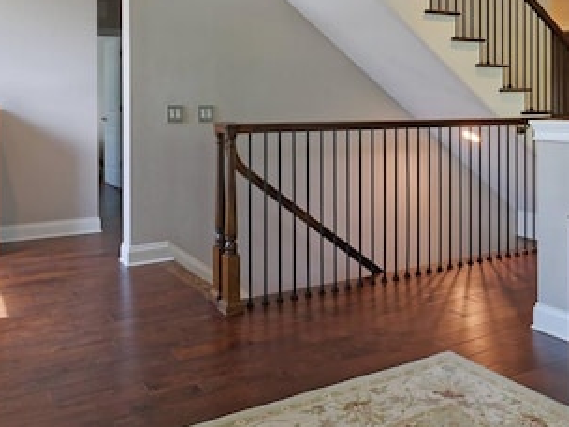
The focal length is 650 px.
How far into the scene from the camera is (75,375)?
2.80 metres

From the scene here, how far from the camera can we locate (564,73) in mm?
6675

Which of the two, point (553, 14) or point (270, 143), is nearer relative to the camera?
point (270, 143)

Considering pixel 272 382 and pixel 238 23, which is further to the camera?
pixel 238 23

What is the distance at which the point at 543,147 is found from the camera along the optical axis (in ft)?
10.7

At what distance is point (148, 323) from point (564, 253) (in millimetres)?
2155

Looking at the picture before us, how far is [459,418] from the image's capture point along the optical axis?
2397 millimetres

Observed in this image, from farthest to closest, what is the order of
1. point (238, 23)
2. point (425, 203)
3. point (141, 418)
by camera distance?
point (425, 203), point (238, 23), point (141, 418)

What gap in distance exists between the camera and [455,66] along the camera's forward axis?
4791 millimetres

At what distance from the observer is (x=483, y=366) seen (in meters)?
2.89

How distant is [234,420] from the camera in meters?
2.37

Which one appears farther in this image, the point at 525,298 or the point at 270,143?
the point at 270,143

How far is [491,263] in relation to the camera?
15.8ft

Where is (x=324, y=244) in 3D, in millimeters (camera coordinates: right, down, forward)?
(369, 285, 6047)

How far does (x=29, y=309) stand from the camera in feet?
12.2

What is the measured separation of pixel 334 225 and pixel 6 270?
107 inches

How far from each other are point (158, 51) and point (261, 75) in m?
0.92

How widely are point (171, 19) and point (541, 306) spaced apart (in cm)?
326

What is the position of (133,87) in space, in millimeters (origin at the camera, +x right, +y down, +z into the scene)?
(-1103, -924, 4701)

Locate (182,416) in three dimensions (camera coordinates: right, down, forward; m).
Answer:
(-0.38, 0.76, 2.43)

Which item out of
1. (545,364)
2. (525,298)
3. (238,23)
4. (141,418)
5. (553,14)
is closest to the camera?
(141,418)

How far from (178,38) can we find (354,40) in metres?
1.45

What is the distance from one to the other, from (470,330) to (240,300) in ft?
4.10
